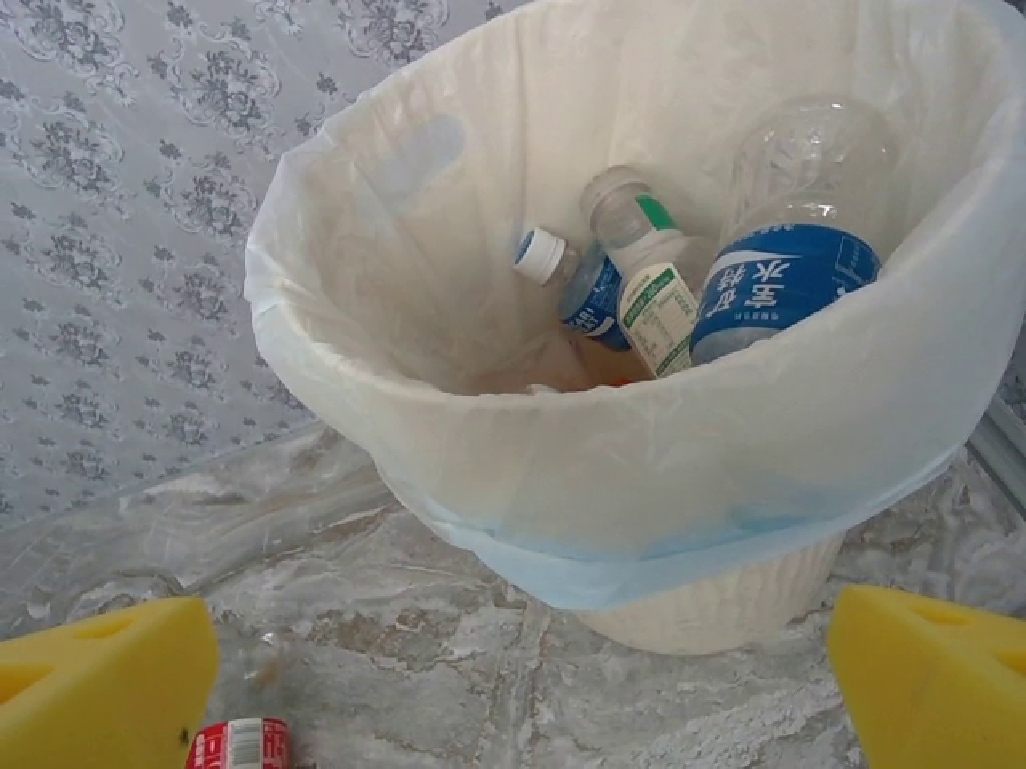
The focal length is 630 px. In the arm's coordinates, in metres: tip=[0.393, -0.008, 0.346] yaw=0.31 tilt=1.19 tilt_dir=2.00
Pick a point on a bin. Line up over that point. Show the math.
Bin: at (483, 402)
Where the gripper would land: below the image
Offset right in the image ≈ -0.018 m
Offset up in the image ≈ 0.070 m
Image right, in the arm's axes = (cos(yaw), sin(yaw)) = (cos(0.31), sin(0.31)) = (0.952, 0.305)
Image up, in the arm's axes = (-sin(yaw), cos(yaw)) = (-0.305, 0.952)
Move = offset right × image right + offset up × image up = -0.018 × (0.952, 0.305) + 0.070 × (-0.305, 0.952) = (-0.038, 0.061) m
New position = tip + move = (0.393, -0.008) + (-0.038, 0.061) = (0.355, 0.053) m
Length of the move = √((-0.038)² + 0.061²) = 0.072 m
Lined up before moving (within 0.02 m)? 0.072 ≥ 0.02, so no
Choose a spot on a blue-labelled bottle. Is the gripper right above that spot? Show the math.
Blue-labelled bottle: at (786, 289)
Where the gripper would land: below the image
Offset right in the image ≈ 0.075 m
Offset up in the image ≈ 0.126 m
Image right, in the arm's axes = (cos(yaw), sin(yaw)) = (cos(0.31), sin(0.31)) = (0.952, 0.305)
Image up, in the arm's axes = (-sin(yaw), cos(yaw)) = (-0.305, 0.952)
Move = offset right × image right + offset up × image up = 0.075 × (0.952, 0.305) + 0.126 × (-0.305, 0.952) = (0.033, 0.143) m
New position = tip + move = (0.393, -0.008) + (0.033, 0.143) = (0.426, 0.135) m
Length of the move = √(0.033² + 0.143²) = 0.147 m
Lined up (within 0.02 m)? 0.147 ≥ 0.02, so no
